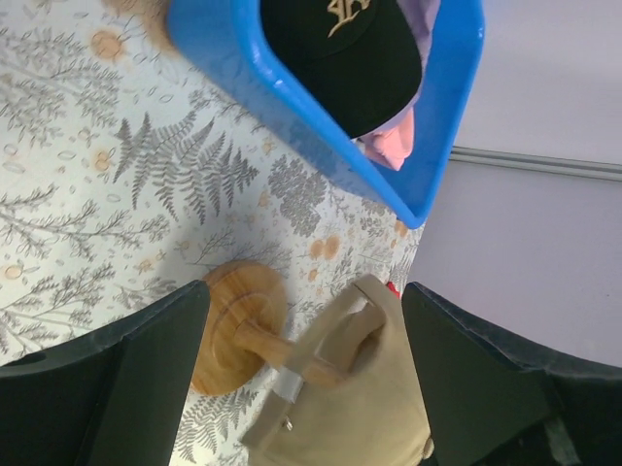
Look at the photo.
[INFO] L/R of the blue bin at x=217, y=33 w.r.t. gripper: left
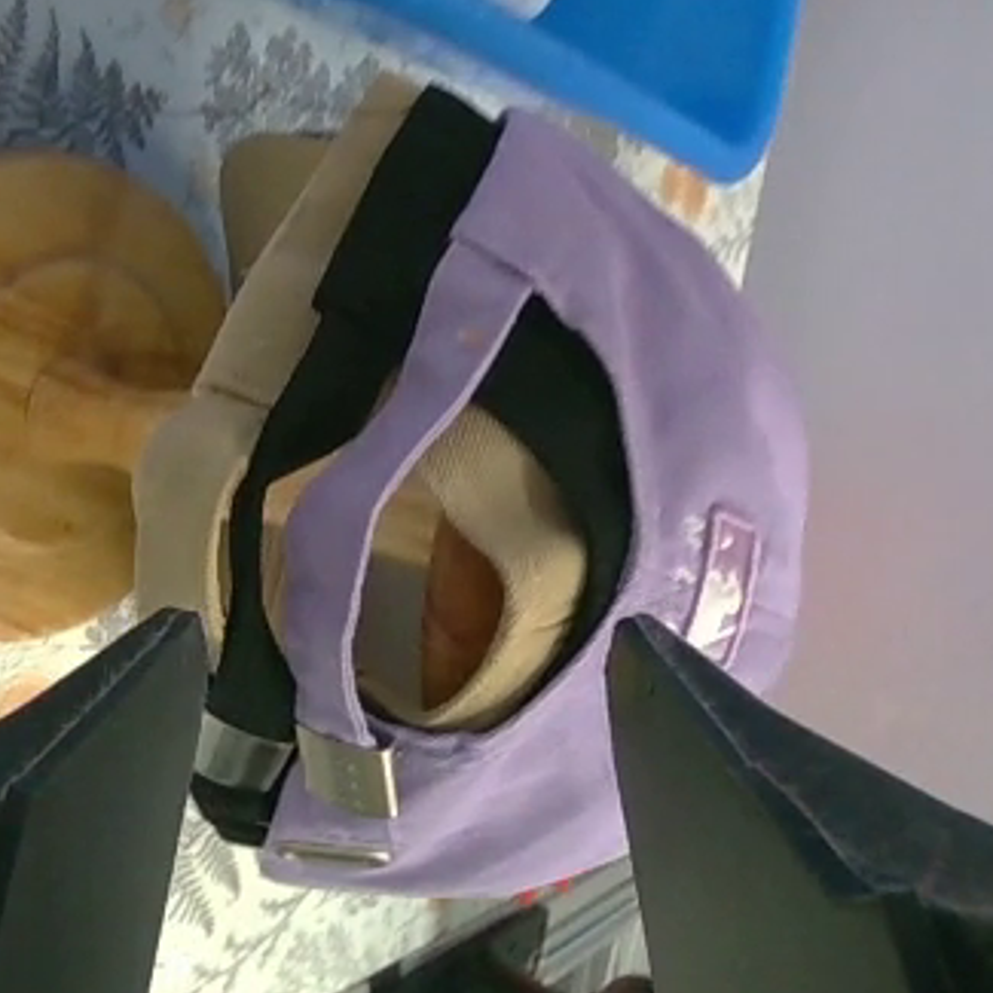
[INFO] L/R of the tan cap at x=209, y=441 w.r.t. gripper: left
